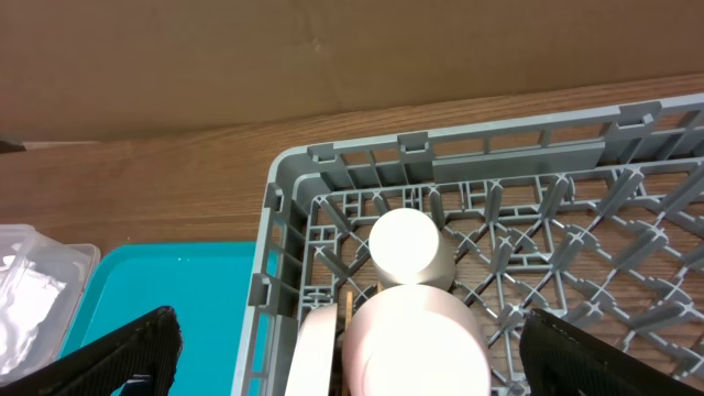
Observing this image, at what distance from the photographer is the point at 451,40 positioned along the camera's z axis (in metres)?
0.396

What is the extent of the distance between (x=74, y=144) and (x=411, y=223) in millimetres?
721

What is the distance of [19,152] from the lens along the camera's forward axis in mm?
736

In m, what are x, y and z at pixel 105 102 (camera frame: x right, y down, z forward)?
(-0.388, -0.149, 0.563)

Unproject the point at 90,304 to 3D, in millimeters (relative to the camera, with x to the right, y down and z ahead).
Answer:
(-350, 146, 479)

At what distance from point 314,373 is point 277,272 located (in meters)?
0.177

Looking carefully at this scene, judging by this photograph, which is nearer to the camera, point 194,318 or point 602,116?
point 602,116

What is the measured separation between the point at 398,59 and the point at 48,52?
18.47 inches

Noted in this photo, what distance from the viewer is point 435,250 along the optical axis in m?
0.278

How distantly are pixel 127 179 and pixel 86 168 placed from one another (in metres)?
0.115

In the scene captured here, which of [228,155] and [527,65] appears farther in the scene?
[228,155]

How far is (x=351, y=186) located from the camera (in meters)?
0.434

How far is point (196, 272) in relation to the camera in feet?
1.515

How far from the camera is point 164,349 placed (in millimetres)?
88

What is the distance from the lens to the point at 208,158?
0.560m

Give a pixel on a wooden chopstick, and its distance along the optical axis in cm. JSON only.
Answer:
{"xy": [349, 301], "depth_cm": 36.2}

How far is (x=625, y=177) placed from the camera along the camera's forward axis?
0.312 m

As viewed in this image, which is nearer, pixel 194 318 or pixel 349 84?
pixel 194 318
